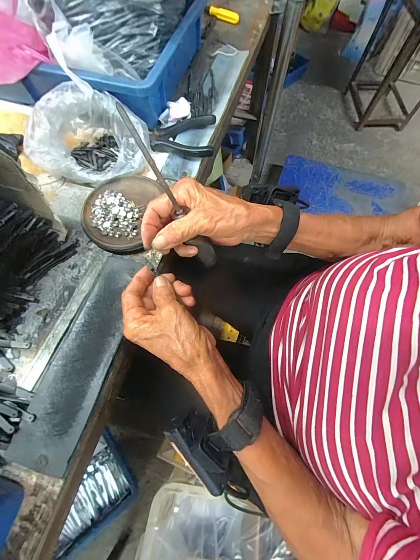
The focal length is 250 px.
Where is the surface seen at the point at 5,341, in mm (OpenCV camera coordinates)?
(-220, 66, 271)

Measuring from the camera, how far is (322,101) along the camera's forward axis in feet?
4.589

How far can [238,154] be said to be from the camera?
1200 millimetres

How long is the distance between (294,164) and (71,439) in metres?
1.154

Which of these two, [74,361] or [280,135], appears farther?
[280,135]

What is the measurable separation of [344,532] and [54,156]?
19.46 inches

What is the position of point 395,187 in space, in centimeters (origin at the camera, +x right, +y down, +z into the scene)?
(74.9, -37.5, 101.6)

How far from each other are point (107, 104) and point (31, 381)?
359 mm

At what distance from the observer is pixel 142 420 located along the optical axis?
82.6 centimetres

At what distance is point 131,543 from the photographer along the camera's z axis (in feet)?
2.190

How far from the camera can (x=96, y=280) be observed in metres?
0.294

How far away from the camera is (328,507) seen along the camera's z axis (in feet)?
0.682

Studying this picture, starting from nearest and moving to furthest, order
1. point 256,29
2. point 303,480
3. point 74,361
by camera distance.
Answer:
1. point 303,480
2. point 74,361
3. point 256,29

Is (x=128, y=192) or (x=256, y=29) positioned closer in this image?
(x=128, y=192)

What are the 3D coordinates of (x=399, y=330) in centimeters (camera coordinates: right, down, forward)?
(15.1, 4.0, 19.9)

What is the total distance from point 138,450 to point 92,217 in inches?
30.21

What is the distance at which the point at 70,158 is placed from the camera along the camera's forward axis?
0.339 m

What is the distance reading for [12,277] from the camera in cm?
29.1

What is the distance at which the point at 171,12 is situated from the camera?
36.9cm

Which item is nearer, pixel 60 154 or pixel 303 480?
pixel 303 480

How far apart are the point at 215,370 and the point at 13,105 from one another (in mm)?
546

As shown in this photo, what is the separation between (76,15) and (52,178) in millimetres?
218

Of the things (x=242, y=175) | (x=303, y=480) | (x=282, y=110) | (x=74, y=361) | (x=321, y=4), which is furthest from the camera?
(x=321, y=4)
